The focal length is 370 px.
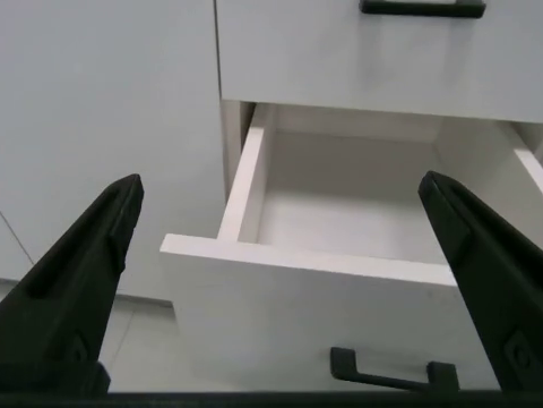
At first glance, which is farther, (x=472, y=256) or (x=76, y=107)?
(x=76, y=107)

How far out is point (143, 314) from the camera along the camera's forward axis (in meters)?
0.743

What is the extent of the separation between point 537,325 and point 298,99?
0.354 m

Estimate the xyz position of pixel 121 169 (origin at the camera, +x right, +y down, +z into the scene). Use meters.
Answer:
(-0.201, -0.046, 0.486)

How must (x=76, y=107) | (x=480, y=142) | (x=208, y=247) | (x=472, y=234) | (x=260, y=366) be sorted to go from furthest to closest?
(x=480, y=142), (x=76, y=107), (x=260, y=366), (x=208, y=247), (x=472, y=234)

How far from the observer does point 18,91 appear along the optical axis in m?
0.429

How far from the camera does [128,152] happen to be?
46.8 cm

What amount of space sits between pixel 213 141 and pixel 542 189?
0.356m

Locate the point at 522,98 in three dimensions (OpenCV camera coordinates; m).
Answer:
(0.254, -0.107, 0.386)

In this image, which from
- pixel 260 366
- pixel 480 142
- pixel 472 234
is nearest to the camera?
pixel 472 234

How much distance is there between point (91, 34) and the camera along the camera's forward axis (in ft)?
1.241

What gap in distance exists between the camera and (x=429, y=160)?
0.626 meters

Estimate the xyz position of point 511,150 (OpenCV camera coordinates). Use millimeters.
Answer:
(277, -62, 438)

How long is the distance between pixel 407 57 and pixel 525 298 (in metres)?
0.338

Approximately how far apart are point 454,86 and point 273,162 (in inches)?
11.42

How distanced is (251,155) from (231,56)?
0.104 meters

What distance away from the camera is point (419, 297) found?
0.850 ft

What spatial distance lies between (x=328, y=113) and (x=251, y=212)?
30.9cm

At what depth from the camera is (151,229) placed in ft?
1.806

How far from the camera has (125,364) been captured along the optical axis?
67.7 centimetres

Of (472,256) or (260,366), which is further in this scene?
(260,366)

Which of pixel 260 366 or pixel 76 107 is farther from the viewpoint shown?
pixel 76 107

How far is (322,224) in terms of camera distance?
51.9 centimetres
